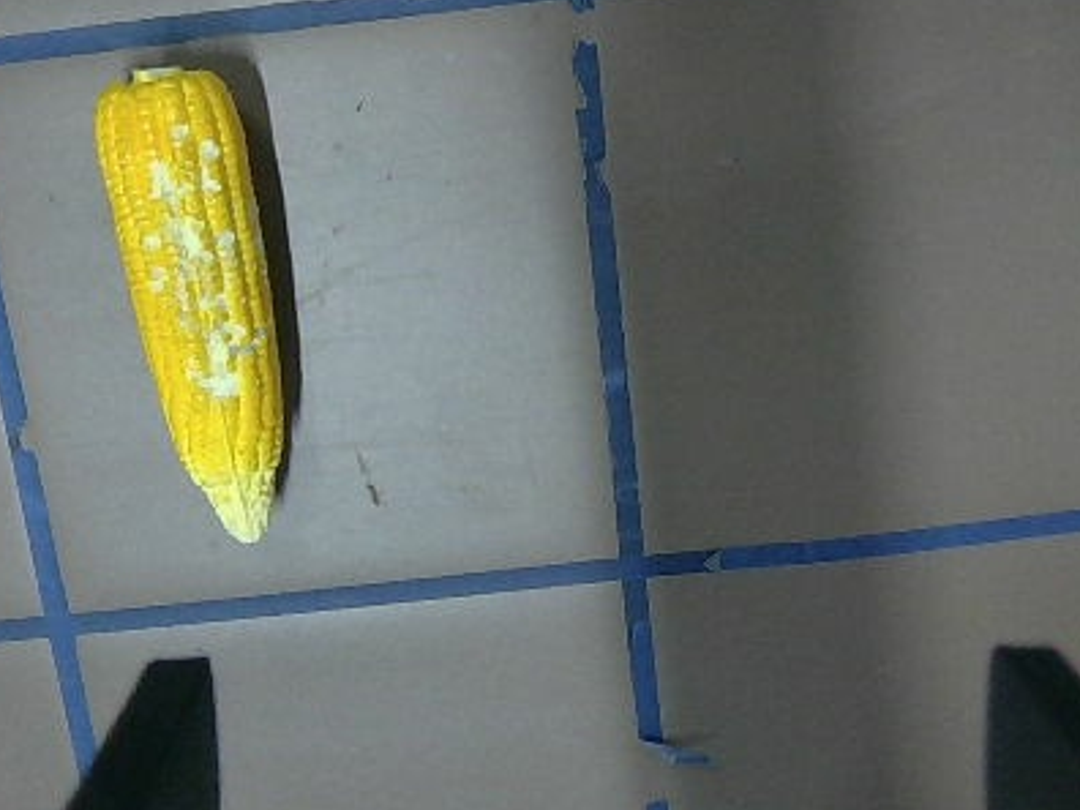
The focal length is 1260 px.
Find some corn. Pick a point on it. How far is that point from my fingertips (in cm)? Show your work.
Where the fingertips would meet: pixel (590, 682), depth ≈ 16.0 cm
Corn: pixel (173, 156), depth ≈ 43.1 cm
Ahead = object depth − fingertip depth = 43.1 − 16.0 = 27.1 cm
Right of the fingertips ≈ -12.1 cm
Down from the fingertips ≈ -8.2 cm
Distance = √(ahead² + right² + down²) = √(27.1² + (-12.1)² + (-8.2)²) = 30.8 cm
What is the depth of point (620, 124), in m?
0.47
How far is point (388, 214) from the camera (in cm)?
48.4
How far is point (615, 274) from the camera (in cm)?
48.9
